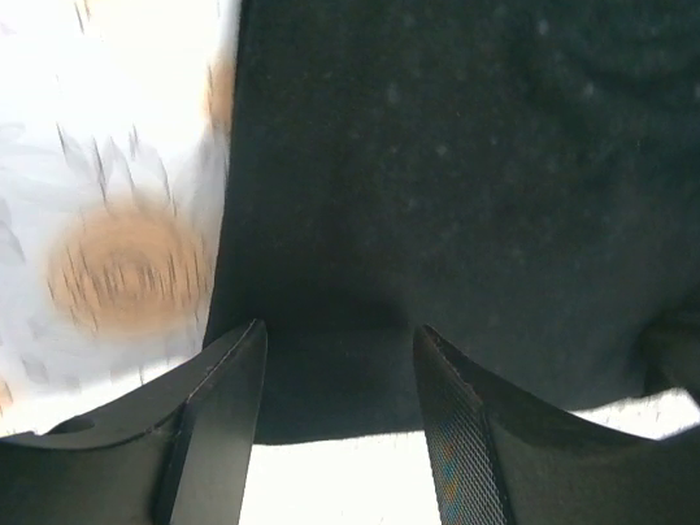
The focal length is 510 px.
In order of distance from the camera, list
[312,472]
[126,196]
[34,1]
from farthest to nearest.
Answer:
[312,472]
[126,196]
[34,1]

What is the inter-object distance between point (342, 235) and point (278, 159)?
0.03m

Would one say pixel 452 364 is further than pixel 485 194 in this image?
No

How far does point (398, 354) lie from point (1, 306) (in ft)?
0.37

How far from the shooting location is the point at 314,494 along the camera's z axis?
0.20m

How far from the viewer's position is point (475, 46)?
0.14 m

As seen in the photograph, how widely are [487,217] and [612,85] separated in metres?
0.05

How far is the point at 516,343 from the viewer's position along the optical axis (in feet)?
0.61

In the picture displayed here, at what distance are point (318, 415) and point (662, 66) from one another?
0.511 ft

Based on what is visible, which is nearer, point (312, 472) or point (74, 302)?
point (74, 302)

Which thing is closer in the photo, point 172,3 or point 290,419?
point 172,3

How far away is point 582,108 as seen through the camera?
155mm

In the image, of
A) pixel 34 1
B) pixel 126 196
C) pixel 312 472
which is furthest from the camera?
pixel 312 472

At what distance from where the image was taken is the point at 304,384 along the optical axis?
0.525 feet

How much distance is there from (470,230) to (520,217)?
0.72 inches

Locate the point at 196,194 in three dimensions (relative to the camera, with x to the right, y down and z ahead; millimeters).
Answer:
(-39, -17, 129)

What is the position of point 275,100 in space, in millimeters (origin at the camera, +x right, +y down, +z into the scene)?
(-18, -39, 123)

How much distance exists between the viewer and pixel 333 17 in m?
0.12

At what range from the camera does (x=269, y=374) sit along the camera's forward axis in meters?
0.15

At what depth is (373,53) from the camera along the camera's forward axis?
0.413ft

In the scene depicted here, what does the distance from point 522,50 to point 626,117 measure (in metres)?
0.05

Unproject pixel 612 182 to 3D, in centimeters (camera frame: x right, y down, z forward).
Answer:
(8.7, -2.6, 17.0)

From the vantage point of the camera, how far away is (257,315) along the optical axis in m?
0.14
